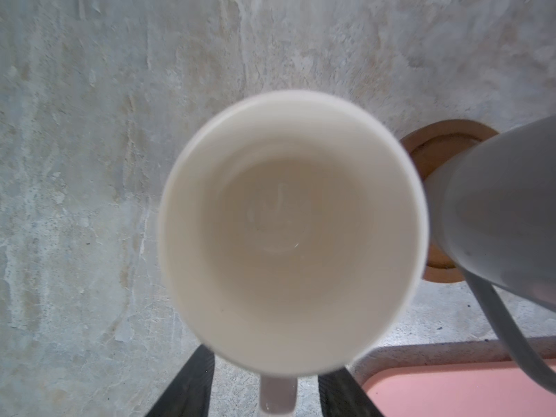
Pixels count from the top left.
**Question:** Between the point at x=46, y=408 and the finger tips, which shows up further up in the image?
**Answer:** the finger tips

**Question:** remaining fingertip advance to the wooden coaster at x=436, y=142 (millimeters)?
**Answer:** ~110 mm

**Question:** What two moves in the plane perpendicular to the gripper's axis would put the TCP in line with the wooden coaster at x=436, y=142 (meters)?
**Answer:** right by 0.124 m, then up by 0.060 m

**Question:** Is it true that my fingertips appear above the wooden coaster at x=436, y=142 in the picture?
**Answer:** no

